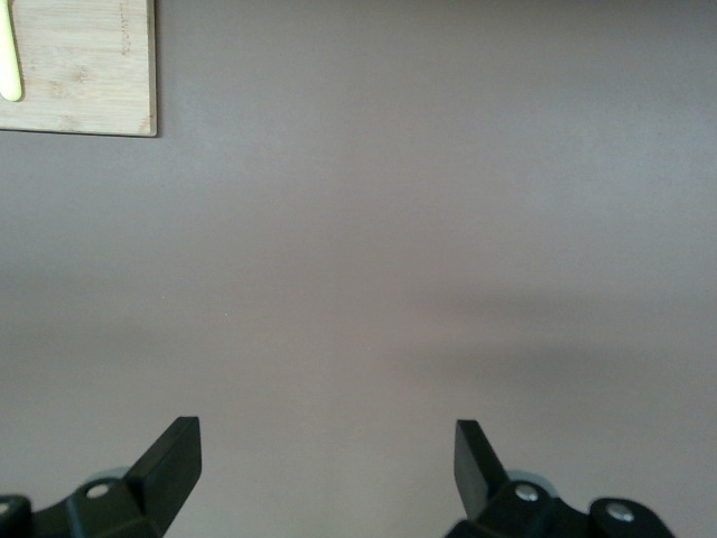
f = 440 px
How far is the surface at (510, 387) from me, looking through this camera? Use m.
0.569 m
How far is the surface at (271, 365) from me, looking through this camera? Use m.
0.570 m
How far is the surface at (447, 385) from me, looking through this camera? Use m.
0.570 m
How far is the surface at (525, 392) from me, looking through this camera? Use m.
0.570 m
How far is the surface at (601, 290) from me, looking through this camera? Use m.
0.545 m
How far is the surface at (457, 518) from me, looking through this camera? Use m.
0.604 m
